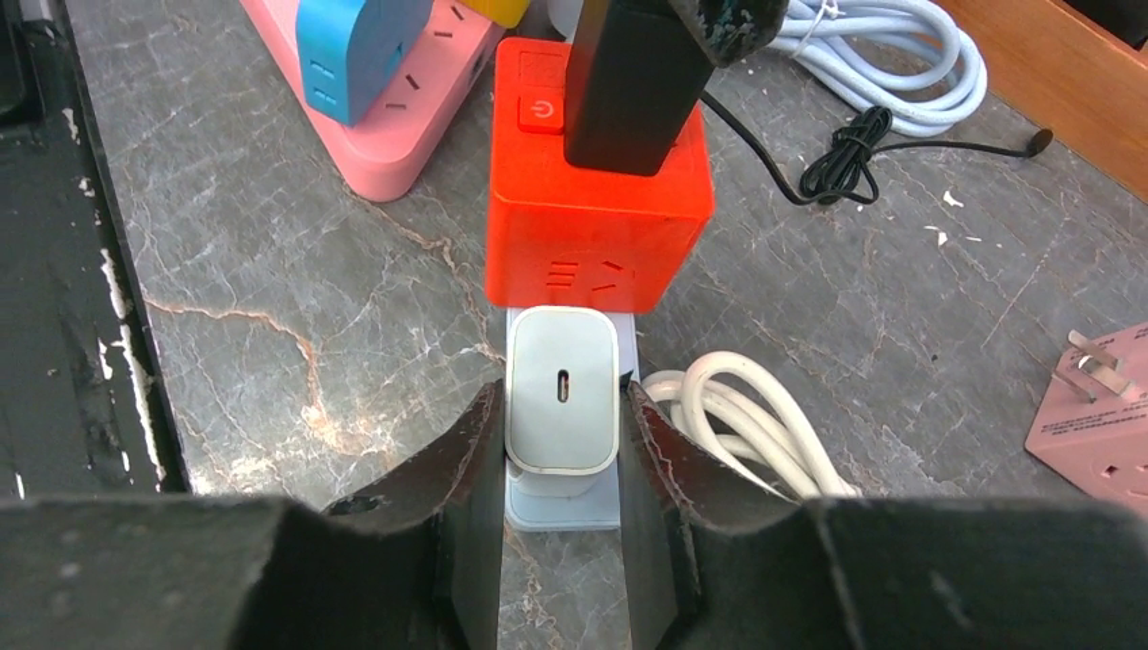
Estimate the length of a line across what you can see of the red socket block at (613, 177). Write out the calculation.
Physical size ≈ 5.8 cm
Opposite edges: (491, 171), (712, 183)
Size in pixels = sqrt((712 - 491)^2 + (183 - 171)^2) = 221 px
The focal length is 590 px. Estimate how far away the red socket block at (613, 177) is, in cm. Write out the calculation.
Depth = focal length * physical size / size in pixels = 590 * 5.8 / 221 = 15.5 cm
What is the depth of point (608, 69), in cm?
12.1
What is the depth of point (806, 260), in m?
0.263
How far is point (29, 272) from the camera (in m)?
0.212
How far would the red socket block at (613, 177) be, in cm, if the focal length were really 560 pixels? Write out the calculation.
Depth = focal length * physical size / size in pixels = 560 * 5.8 / 221 = 14.7 cm
